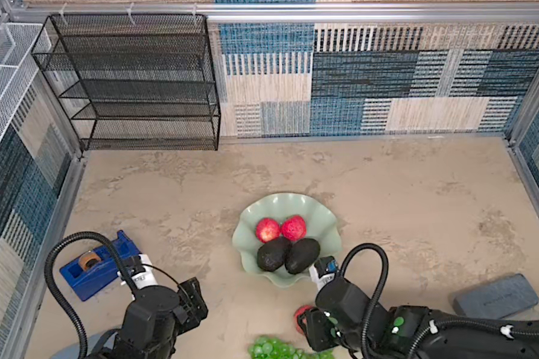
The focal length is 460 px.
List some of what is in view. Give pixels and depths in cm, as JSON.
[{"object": "black mesh shelf rack", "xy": [127, 81], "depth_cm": 113.2}]
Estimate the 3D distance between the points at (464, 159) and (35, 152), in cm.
106.6
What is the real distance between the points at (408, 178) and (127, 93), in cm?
74.1
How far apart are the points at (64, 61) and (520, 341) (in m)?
1.01
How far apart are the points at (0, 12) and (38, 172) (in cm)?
36.0
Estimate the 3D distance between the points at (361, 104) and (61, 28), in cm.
72.3
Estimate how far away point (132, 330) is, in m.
0.58
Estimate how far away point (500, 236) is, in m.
1.04
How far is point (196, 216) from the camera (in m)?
1.08
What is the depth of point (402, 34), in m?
1.05
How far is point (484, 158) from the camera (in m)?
1.19
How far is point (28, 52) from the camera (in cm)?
86.5
